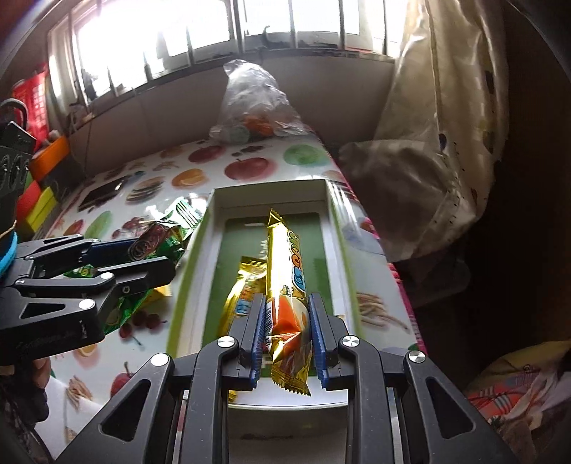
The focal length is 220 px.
Comparing the box seen at [194, 271] with the gold snack bar seen at [284, 257], the object at greater depth is the box.
Along the camera's viewing axis, the surface at [457, 271] is 19.7in out.
Taking the surface at [343, 315] as the reference, the surface at [125, 220] is farther away by 5.5in.
The distance from the camera to the surface at [278, 414] comes out to 5.2in.
The distance from the box seen at [194, 271] to the surface at [343, 315] is 5.9in.
Of the surface at [195, 172] and the surface at [255, 216], the one farther from the camera is the surface at [195, 172].
The camera depth at the surface at [332, 68] is 18.0in.
